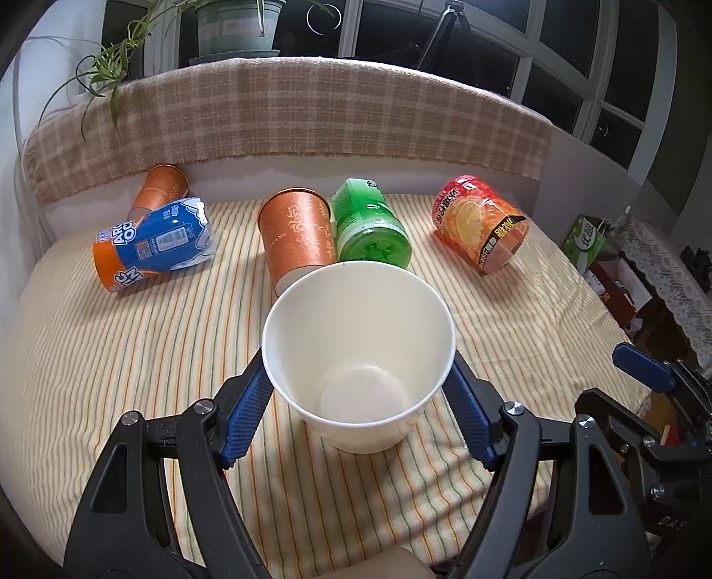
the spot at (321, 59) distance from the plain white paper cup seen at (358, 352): 32.0 centimetres.
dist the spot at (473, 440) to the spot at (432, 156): 38.7 centimetres.
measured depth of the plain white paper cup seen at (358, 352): 15.1 centimetres.
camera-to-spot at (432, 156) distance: 36.8 centimetres.
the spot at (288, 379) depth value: 11.0 centimetres.
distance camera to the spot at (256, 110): 26.5 centimetres.
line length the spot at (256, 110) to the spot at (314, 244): 20.6 centimetres.
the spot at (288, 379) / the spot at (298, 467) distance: 7.4 centimetres.
